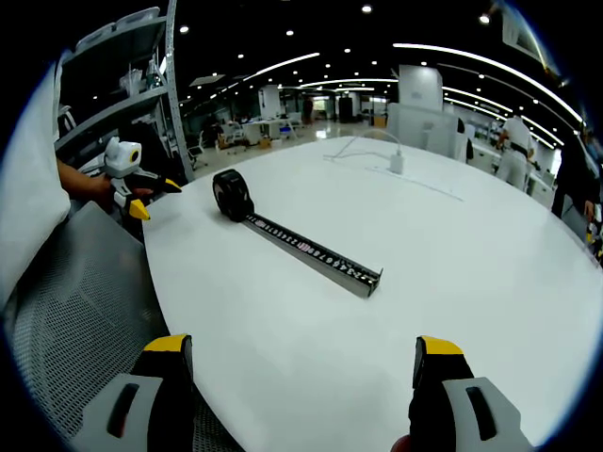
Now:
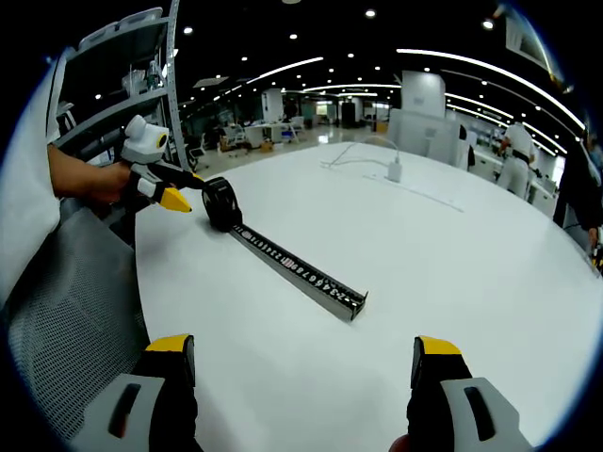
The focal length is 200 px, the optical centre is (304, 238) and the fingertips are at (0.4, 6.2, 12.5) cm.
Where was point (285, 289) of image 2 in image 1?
[302, 272]
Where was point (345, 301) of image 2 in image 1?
[361, 279]
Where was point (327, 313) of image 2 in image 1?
[344, 291]
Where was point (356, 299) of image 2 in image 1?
[372, 276]
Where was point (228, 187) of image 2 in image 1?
[240, 179]
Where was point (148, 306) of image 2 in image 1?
[163, 298]
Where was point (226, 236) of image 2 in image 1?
[239, 226]
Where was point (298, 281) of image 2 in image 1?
[315, 263]
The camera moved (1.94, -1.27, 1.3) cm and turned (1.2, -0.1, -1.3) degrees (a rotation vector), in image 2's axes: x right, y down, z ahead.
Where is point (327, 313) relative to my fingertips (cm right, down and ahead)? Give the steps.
In image 1: (344, 291)
Lens distortion: small
Without the rotation = (344, 291) rotated by (-1.2, 0.1, 1.3) degrees = (343, 296)
Parallax in y = 296 - 313 = -17 px
Pixels from centre = 296 - 238 = 58 px
Depth = (focal length · move down - pixels from centre · move ahead) / parallax = (200 · (-1.27) - 58 · 1.3) / (-17) = (-254 - 75.4) / (-17) = -329.4 / (-17) = 19.4 cm
Right of the camera ≈ 2.4 cm
Down from the camera ≈ 7.6 cm
Offset = (right, down, depth) - fingertips = (2.4, 7.6, 19.4) - (0.4, 6.2, 12.5) = (2.0, 1.4, 6.9) cm
Between the fingers? no
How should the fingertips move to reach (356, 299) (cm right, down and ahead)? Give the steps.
In image 1: (372, 276)
Lens distortion: small
Without the rotation = (372, 276) rotated by (-1.2, 0.1, 1.3) degrees = (372, 282)
Parallax in y = 282 - 299 = -17 px
Pixels from centre = 282 - 238 = 44 px
Depth = (focal length · move down - pixels from centre · move ahead) / parallax = (200 · (-1.27) - 44 · 1.3) / (-17) = (-254 - 57.2) / (-17) = -311.2 / (-17) = 18.3 cm
Right of the camera ≈ 5.1 cm
Down from the camera ≈ 5.8 cm
Offset = (right, down, depth) - fingertips = (5.1, 5.8, 18.3) - (0.4, 6.2, 12.5) = (4.7, -0.4, 5.8) cm
Between the fingers? no
